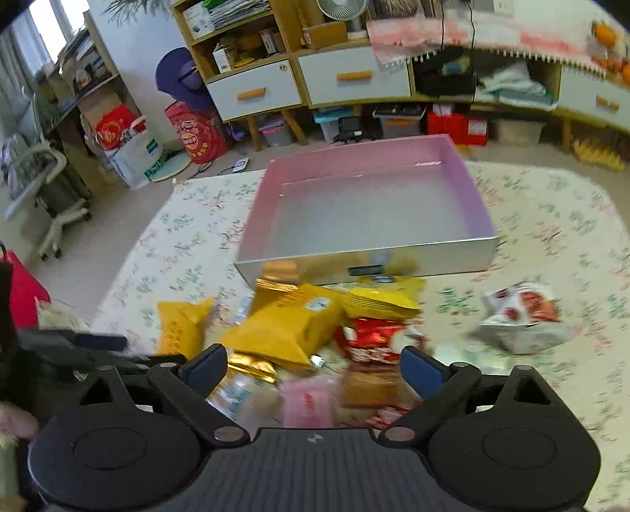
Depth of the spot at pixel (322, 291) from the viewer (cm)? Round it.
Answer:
About 24 centimetres
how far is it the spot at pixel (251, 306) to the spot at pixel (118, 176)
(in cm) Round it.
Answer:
About 183 centimetres
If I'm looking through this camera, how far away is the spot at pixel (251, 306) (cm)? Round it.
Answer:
About 27 centimetres
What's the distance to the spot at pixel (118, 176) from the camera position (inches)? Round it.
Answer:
About 58 inches
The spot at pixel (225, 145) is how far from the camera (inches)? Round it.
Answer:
About 50 inches
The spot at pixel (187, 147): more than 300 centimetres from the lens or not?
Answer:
No
